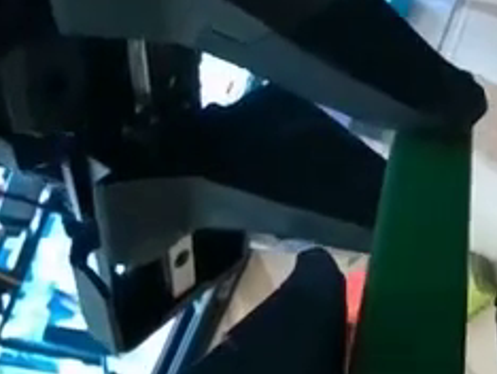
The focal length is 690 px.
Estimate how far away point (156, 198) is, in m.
0.155
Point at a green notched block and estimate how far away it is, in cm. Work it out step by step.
Pixel: (406, 364)
Endpoints: (363, 299), (467, 312)
Apparent size = sqrt((467 - 363)^2 + (312 - 299)^2) = 105 px
Physical size ≈ 1.4 cm
Distance from the camera = focal length * physical size / apparent size = 690 * 1.4 / 105 = 9.2 cm
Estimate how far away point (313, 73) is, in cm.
11.8
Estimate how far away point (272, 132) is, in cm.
16.8
